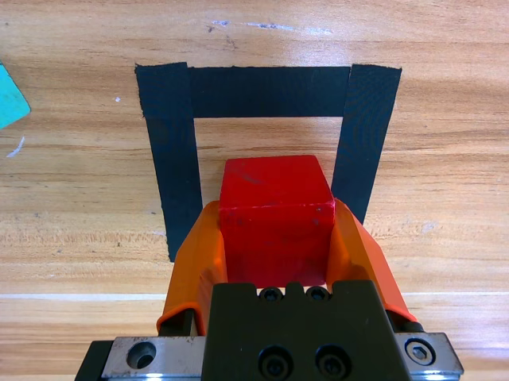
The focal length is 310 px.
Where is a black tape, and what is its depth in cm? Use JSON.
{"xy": [374, 83], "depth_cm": 12.3}
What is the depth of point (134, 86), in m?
0.123
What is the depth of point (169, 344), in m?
0.075
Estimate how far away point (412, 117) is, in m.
0.131
